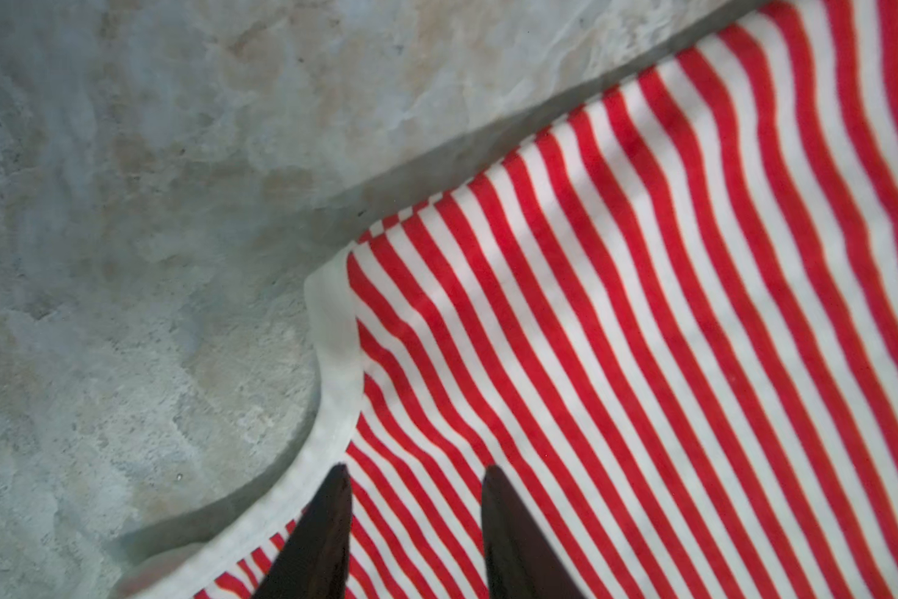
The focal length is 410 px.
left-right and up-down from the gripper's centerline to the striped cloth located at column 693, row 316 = right: 0.08 m, up: 0.02 m
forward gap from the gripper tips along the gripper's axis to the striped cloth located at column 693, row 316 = 0.03 m
